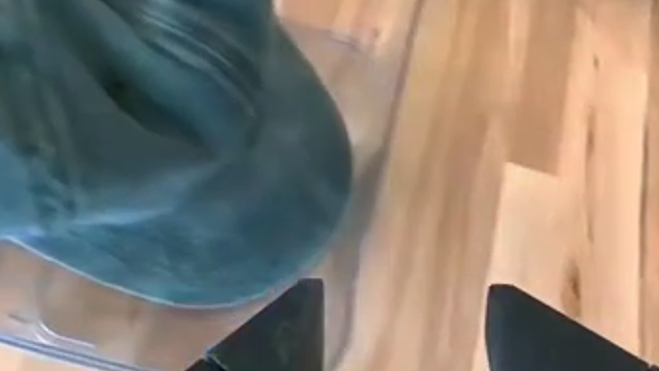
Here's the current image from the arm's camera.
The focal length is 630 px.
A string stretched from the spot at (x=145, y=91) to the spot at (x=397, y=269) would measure 7.2 in.
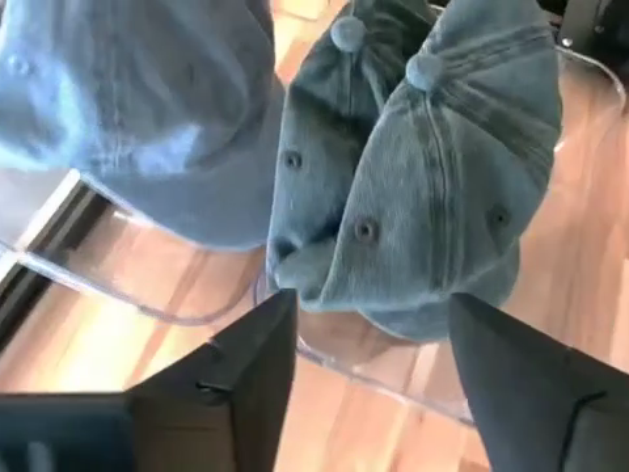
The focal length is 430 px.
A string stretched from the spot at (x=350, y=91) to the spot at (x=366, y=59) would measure 0.5 in.
